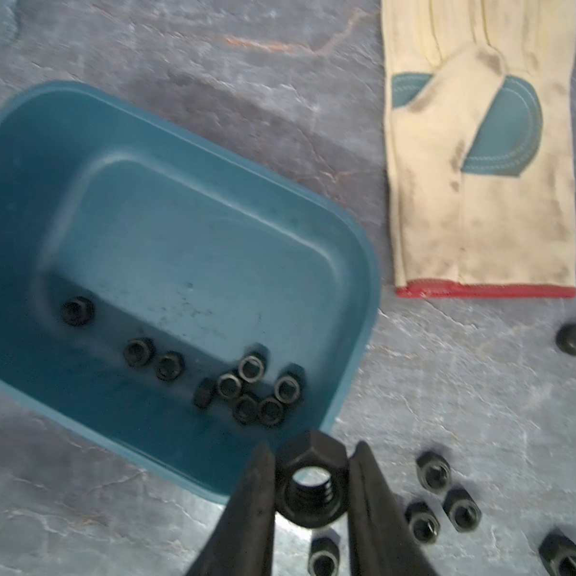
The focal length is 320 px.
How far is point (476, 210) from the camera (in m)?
0.222
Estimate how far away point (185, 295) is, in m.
0.237
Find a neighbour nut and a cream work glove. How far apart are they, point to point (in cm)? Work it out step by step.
Neighbour nut: at (421, 519), depth: about 22.6 cm
Cream work glove: at (479, 58), depth: about 22.8 cm
Gap in the image plane: about 30.5 cm
Depth gap = 22.8 - 22.6 = 0.2 cm
Distance = sqrt(gap in the image plane^2 + depth gap^2) = sqrt(30.5^2 + 0.2^2) = 30.5 cm
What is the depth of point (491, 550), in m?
0.227
